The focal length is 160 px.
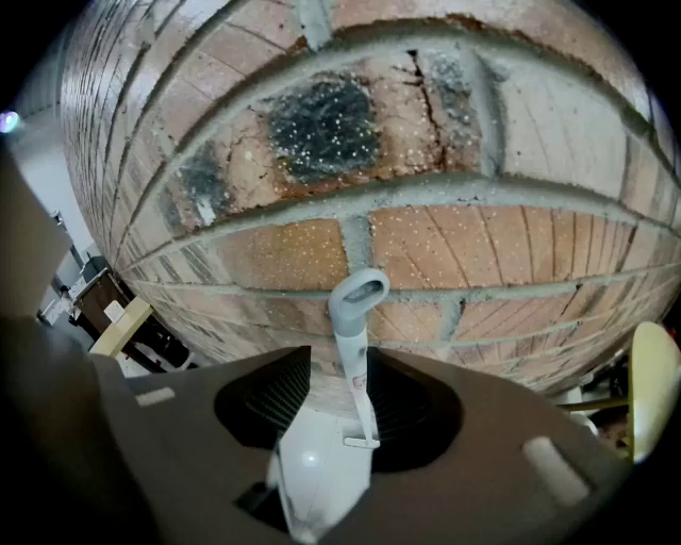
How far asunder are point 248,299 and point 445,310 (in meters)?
0.17

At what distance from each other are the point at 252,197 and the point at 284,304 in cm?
8.9

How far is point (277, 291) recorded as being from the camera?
4.84 inches

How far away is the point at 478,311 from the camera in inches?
3.46

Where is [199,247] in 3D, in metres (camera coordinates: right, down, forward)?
(-0.127, -0.020, 0.117)

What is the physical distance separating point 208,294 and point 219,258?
0.09 metres

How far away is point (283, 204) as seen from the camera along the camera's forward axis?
0.252 ft

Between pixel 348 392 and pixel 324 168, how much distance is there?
0.36 metres

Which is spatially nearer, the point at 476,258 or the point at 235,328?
the point at 476,258

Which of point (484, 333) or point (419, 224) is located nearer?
point (419, 224)

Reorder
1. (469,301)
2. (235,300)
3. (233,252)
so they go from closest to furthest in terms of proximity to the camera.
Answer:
(469,301) < (233,252) < (235,300)

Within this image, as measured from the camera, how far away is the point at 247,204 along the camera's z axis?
8.0cm

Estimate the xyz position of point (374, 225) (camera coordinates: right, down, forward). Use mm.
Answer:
(16, -21, 73)

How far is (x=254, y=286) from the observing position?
12.8cm

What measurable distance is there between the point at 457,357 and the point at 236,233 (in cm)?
21.8

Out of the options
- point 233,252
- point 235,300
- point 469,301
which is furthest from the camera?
point 235,300

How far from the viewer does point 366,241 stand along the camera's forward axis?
79 mm

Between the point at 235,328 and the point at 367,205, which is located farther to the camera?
the point at 235,328

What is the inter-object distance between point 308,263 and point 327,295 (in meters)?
0.03

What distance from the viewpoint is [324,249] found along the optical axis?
8.8 centimetres

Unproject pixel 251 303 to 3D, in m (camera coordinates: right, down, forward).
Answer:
(-0.089, 0.034, 0.148)

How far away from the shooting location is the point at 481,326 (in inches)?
3.75

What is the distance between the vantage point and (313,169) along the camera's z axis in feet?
0.21
